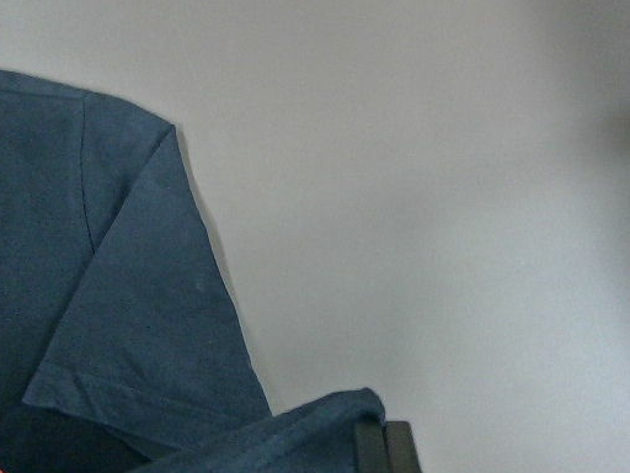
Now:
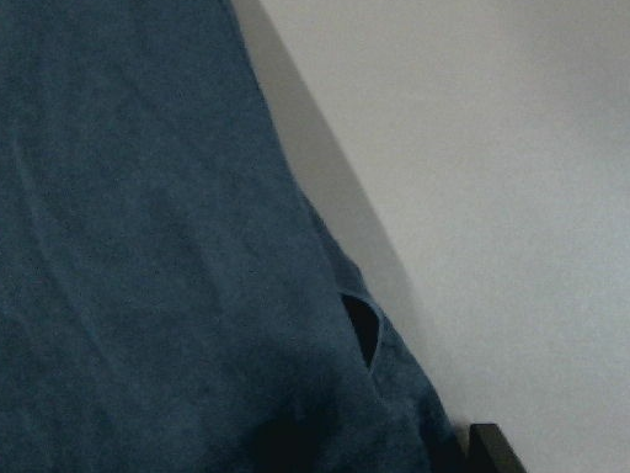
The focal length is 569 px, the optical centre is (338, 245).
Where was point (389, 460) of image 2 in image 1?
out of view
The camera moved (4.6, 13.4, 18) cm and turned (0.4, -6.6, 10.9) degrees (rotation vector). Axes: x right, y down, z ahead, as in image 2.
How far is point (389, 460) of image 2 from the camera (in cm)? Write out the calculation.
Match in image 1: out of view, so can't triangulate
Depth ≈ 15.8 cm
